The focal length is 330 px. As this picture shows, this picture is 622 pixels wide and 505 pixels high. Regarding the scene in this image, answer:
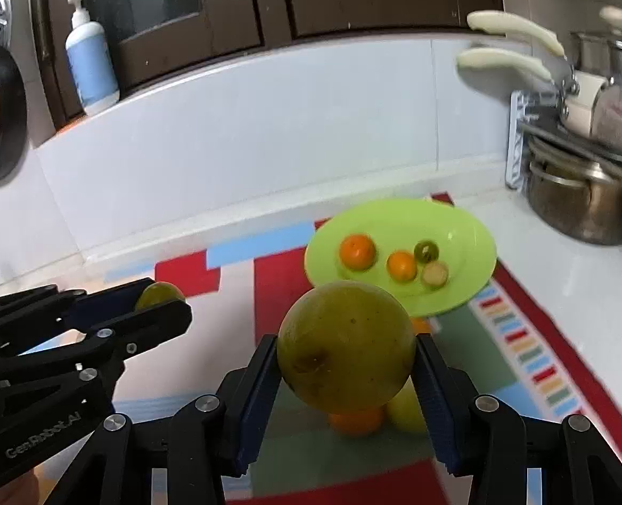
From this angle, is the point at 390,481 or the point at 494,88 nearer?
the point at 390,481

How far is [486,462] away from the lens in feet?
0.170

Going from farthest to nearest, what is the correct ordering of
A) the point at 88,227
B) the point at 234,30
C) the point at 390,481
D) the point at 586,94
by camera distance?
the point at 88,227 > the point at 234,30 > the point at 586,94 > the point at 390,481

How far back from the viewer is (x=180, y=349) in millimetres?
329

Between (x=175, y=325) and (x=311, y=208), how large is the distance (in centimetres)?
33.2

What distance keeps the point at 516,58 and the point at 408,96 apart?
6.35 inches

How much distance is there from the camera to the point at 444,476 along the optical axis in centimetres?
17.5

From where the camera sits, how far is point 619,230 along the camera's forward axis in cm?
28.5

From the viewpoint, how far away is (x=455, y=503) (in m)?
0.156

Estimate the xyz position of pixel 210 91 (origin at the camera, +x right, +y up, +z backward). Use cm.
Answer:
(-13.1, 19.9, -36.3)

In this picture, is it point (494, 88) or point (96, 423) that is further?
point (494, 88)

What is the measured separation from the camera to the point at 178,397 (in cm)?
27.7

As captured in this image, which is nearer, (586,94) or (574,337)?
(574,337)

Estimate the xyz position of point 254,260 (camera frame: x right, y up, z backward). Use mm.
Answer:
(-75, -11, -434)

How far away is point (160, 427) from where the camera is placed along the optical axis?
73 millimetres

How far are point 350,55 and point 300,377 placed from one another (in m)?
0.392

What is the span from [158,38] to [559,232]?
2.065 ft

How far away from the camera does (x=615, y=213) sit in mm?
275

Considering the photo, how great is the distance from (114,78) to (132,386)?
39.9 centimetres

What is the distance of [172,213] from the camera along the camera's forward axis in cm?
44.7

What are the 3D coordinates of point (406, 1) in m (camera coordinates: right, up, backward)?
(0.131, 0.377, -0.368)

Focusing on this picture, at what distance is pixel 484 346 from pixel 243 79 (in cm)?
39.8

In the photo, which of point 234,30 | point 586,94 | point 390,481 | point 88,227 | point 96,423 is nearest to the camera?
point 96,423
